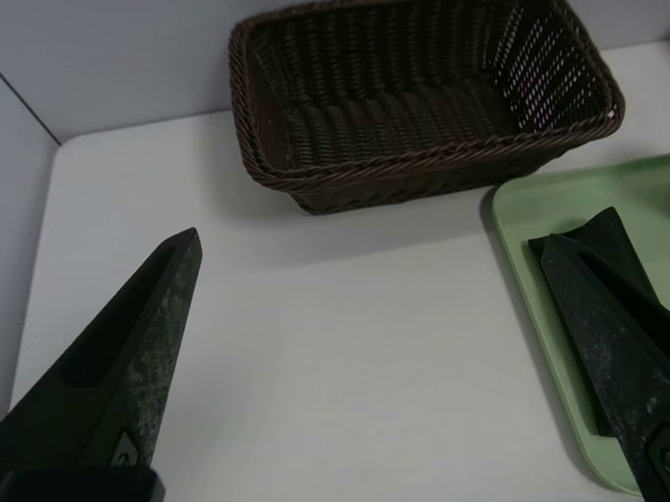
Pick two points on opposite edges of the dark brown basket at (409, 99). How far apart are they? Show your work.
Physical span ≈ 29.9 cm
Edge pixels: (235, 120), (605, 65)
Span in pixels = √((605 - 235)² + (120 - 65)²) = 374 px
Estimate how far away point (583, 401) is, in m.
0.338
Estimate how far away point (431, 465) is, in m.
0.328
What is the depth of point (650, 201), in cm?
42.0
